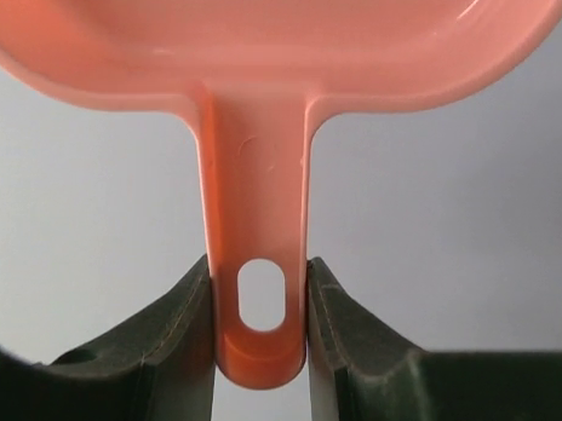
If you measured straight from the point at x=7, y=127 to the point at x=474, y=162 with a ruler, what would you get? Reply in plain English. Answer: I'd say 33.2 cm.
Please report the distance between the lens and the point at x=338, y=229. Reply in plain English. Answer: Close to 32.6 cm.
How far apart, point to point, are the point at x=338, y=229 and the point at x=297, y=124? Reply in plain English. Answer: About 22.3 cm, straight-line.
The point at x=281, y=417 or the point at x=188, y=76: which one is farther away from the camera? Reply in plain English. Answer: That would be the point at x=281, y=417.
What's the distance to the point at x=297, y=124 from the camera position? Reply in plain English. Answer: 10.8 cm, roughly.
